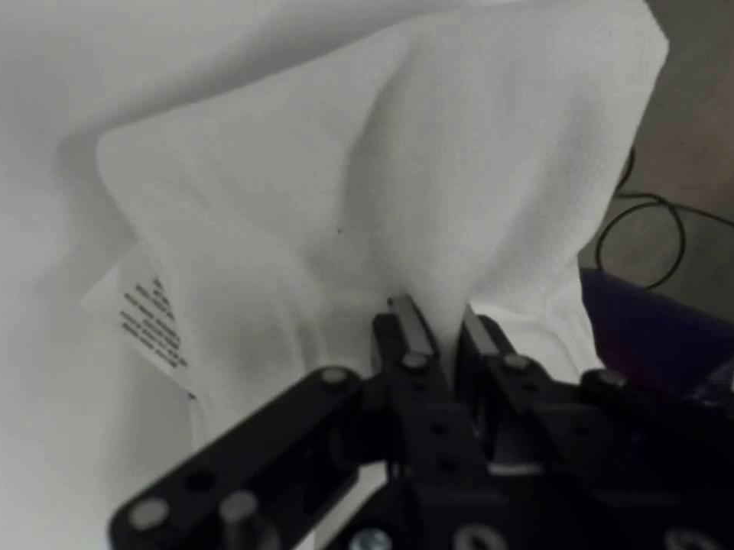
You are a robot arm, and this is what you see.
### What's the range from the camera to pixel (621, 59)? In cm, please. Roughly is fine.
roughly 15 centimeters

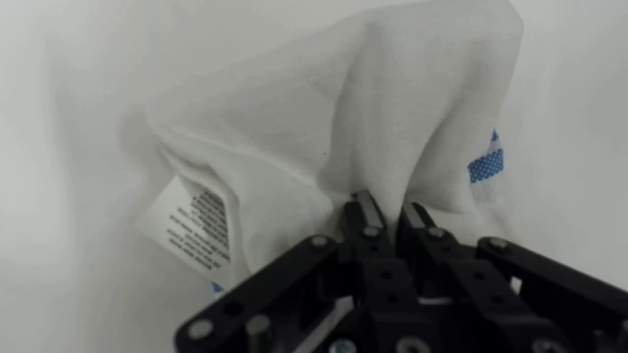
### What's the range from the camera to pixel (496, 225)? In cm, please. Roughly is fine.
roughly 18 centimeters

